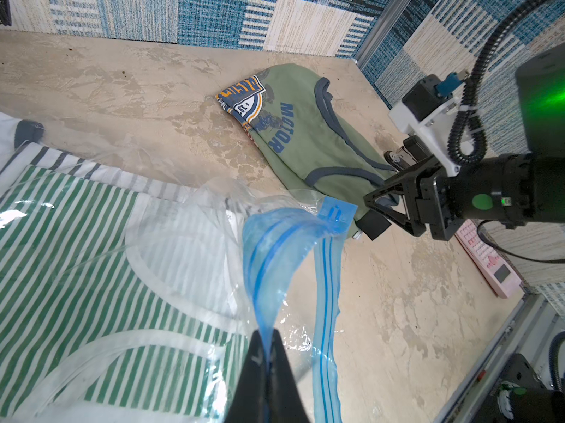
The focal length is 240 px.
The green-and-white striped garment at (48, 234) — depth? Roughly is fine.

0.22 m.

The pink calculator at (489, 260) — depth? Roughly is fine.

0.52 m.

The surface at (225, 106) — depth? Roughly is fine.

0.41 m.

The surface at (119, 174) — depth? Roughly is fine.

0.28 m.

The surface at (537, 143) — depth? Roughly is fine.

0.20 m.

The surface at (525, 230) — depth? Roughly is fine.

0.56 m.

